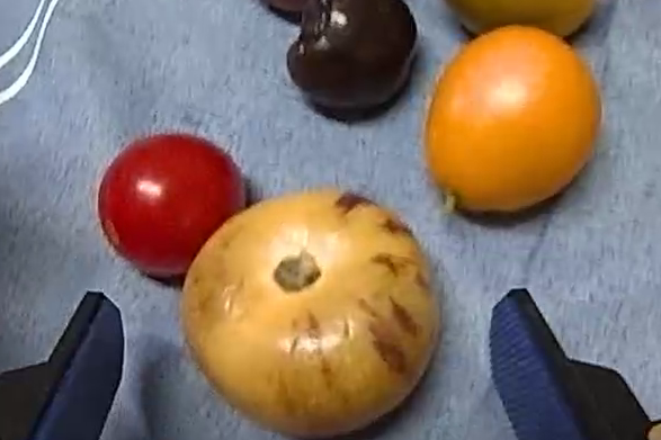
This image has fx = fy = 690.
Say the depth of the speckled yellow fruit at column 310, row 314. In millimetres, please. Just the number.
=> 108
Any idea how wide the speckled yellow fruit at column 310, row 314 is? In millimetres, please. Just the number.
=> 43
